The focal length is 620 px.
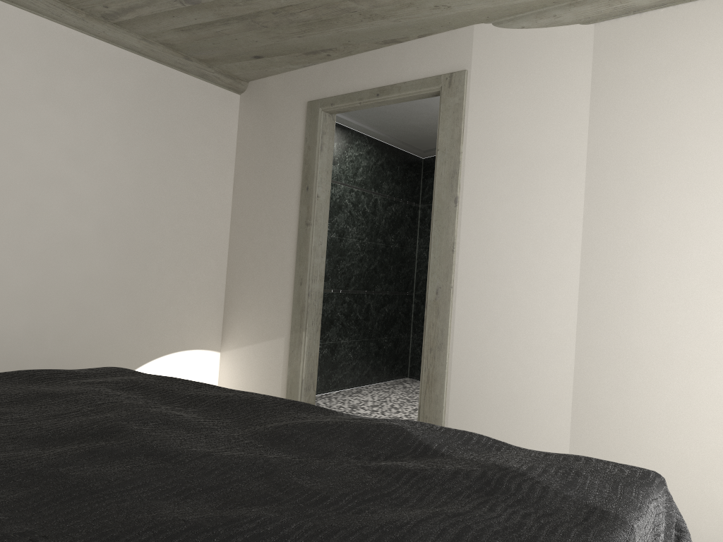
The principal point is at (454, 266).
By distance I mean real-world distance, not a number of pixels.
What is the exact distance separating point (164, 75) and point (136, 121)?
439 millimetres

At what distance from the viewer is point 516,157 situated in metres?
3.55

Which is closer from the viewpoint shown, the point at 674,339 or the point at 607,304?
the point at 674,339

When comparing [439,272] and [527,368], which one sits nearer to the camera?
[527,368]

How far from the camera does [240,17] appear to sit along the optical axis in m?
3.85

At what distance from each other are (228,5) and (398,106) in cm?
219

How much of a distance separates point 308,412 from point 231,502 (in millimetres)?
842

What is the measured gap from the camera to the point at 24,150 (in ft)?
12.3

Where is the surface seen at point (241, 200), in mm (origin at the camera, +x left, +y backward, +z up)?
(1755, -5105, 549)

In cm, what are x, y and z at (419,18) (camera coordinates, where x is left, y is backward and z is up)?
(20, -370, 148)

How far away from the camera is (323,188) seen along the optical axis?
456 centimetres

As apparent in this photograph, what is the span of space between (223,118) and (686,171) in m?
3.74

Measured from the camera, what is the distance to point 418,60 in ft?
13.1

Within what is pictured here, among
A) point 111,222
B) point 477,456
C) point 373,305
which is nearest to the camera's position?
point 477,456

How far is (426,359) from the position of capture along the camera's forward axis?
12.4 feet

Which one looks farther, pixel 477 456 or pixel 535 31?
pixel 535 31

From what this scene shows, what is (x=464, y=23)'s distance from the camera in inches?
147

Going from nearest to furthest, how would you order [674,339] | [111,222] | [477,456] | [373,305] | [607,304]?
[477,456] → [674,339] → [607,304] → [111,222] → [373,305]

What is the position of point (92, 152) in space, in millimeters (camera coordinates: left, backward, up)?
(2414, -4125, 760)

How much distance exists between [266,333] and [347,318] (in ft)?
6.19

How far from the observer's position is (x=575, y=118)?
3401 millimetres

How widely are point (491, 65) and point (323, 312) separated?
349 centimetres

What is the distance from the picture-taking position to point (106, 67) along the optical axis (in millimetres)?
4180
